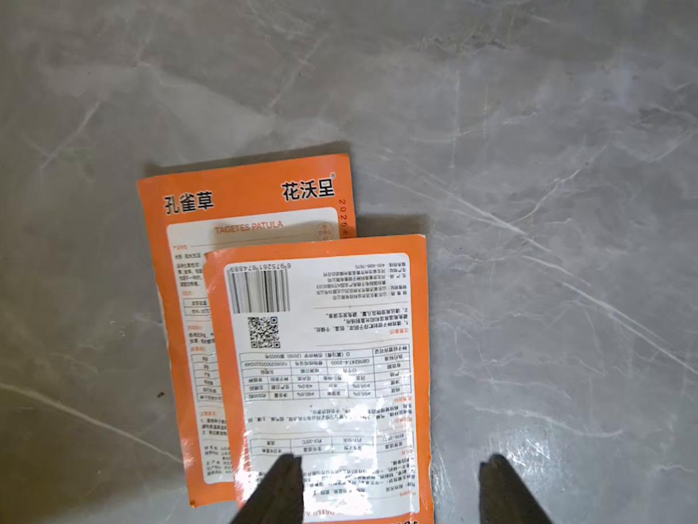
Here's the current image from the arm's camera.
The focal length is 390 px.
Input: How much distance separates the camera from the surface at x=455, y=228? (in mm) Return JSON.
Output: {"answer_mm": 199}
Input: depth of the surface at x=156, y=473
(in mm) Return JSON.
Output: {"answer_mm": 243}
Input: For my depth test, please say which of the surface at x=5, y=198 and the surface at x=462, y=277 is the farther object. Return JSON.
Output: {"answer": "surface at x=5, y=198"}
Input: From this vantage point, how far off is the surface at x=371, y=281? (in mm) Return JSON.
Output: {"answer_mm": 205}
